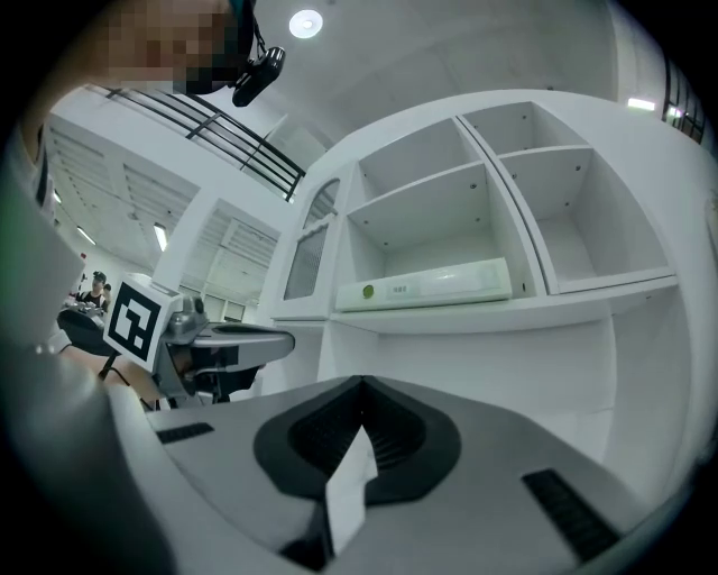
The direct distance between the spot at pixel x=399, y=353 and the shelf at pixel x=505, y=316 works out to 33 cm.
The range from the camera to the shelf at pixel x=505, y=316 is 22 cm.
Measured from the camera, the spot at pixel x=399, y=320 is 31 cm away.
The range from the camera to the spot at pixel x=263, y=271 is 312 cm.
